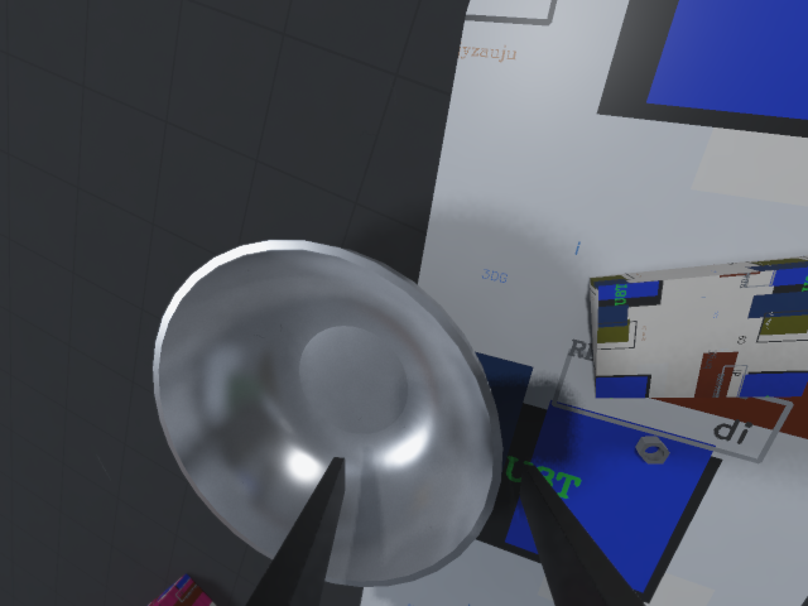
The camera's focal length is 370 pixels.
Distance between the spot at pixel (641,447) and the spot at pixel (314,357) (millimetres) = 150
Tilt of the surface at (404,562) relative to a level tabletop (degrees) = 80
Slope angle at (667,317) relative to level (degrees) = 18
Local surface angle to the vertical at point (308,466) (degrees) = 48
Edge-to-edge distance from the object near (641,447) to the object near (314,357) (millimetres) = 65
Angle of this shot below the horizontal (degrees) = 68
